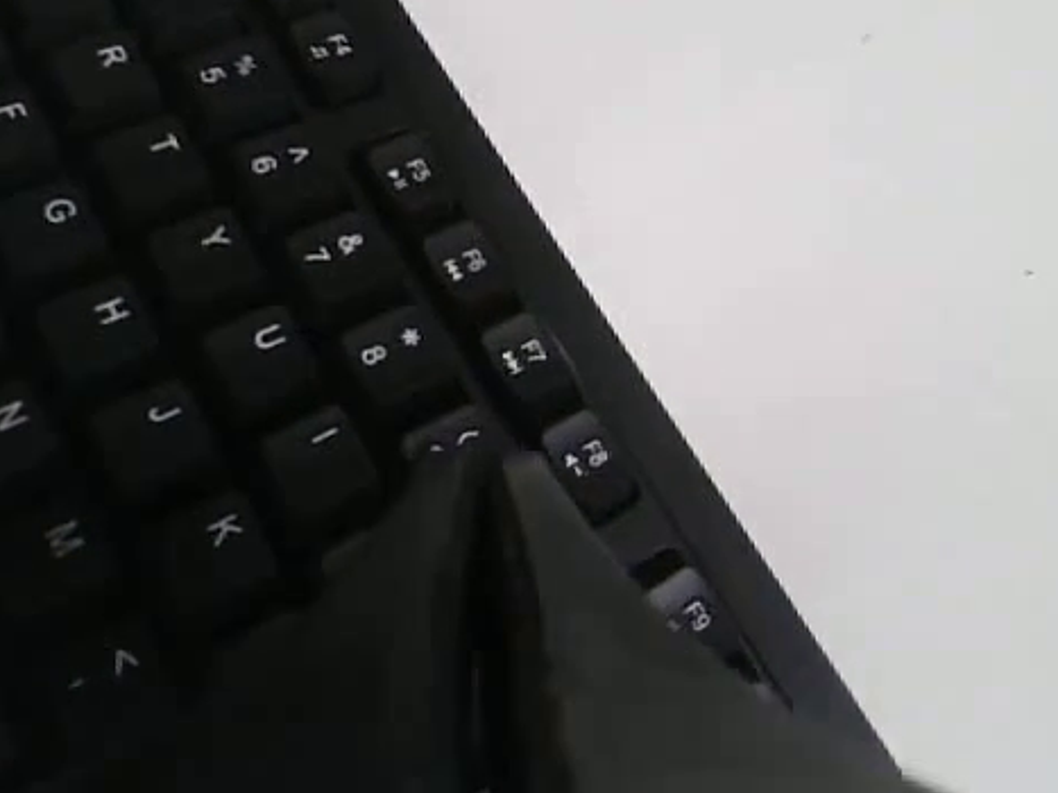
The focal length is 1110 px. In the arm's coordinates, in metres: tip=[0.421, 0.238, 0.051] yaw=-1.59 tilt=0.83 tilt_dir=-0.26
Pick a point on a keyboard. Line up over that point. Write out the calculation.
Keyboard: pixel (141, 245)
Spot straight below the gripper: (389, 644)
Gap right in the image ≈ -0.042 m
Gap up in the image ≈ 0.059 m
Image right, in the arm's axes = (cos(yaw), sin(yaw)) = (cos(-1.59), sin(-1.59)) = (-0.019, -1.000)
Image up, in the arm's axes = (-sin(yaw), cos(yaw)) = (1.000, -0.019)
Move = gap right · image right + gap up · image up = -0.042 · (-0.019, -1.000) + 0.059 · (1.000, -0.019) = (0.060, 0.041) m
Target = tip + move = (0.421, 0.238) + (0.060, 0.041) = (0.481, 0.279) m
Length of the move = √(0.060² + 0.041²) = 0.073 m
Lined up before the move (within 0.02 m)? 0.073 ≥ 0.02, so no
